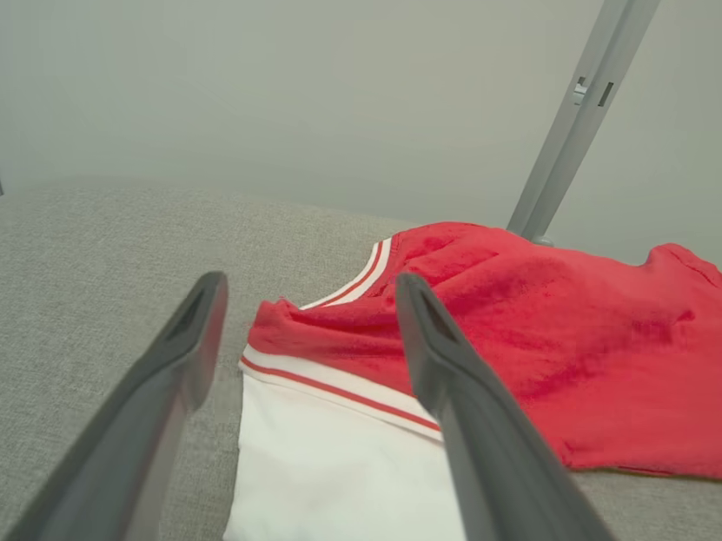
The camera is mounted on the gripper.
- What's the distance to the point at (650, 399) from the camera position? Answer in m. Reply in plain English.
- From where the picture was taken, the point at (650, 399) is about 0.263 m away.
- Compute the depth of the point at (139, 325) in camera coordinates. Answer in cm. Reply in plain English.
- Seen from the camera, the point at (139, 325) lies at a depth of 24.2 cm.
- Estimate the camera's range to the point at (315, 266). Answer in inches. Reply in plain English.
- The camera sees the point at (315, 266) at a depth of 13.0 in.
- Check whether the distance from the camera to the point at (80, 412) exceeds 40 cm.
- nope
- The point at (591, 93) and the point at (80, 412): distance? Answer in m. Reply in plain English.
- distance from the point at (591, 93) to the point at (80, 412) is roughly 0.745 m
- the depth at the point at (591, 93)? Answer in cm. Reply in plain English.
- The point at (591, 93) has a depth from the camera of 66.4 cm.
